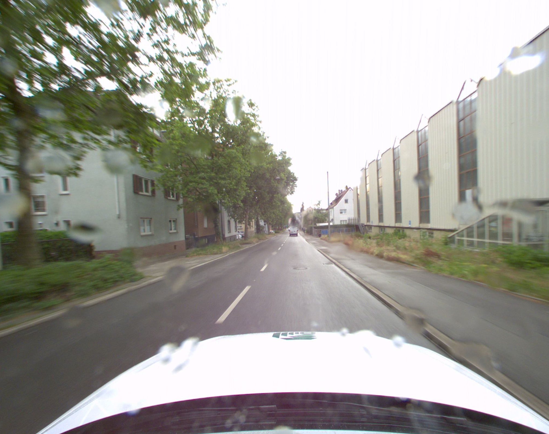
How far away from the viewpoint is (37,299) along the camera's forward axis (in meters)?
5.57

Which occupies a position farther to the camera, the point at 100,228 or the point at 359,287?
the point at 100,228

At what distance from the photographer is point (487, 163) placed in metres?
15.0

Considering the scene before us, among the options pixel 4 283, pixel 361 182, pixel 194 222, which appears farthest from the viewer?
pixel 361 182

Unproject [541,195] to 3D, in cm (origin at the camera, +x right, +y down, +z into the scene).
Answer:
(1245, -100, 1157)

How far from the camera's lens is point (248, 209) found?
121ft

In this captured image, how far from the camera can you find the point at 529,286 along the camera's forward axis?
16.7ft

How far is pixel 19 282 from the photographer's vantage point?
17.9ft

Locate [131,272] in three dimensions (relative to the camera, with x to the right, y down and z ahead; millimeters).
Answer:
(-4486, 1752, 8565)

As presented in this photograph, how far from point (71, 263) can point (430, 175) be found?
23638mm

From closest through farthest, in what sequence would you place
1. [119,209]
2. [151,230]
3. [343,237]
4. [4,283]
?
[4,283]
[119,209]
[151,230]
[343,237]

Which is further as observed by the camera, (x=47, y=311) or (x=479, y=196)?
(x=479, y=196)

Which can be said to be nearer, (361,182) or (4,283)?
(4,283)

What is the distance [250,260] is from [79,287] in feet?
29.0

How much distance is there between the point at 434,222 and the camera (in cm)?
2099

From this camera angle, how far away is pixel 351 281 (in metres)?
7.68

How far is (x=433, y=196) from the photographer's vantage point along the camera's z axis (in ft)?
69.0

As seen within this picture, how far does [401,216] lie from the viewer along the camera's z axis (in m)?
28.1

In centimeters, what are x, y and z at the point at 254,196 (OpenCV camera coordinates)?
(-263, -276, 3743)

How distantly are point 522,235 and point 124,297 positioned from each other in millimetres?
13771

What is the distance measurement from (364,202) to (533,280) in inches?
1476

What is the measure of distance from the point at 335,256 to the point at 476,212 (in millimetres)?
10073

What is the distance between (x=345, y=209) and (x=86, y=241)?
61.4 meters
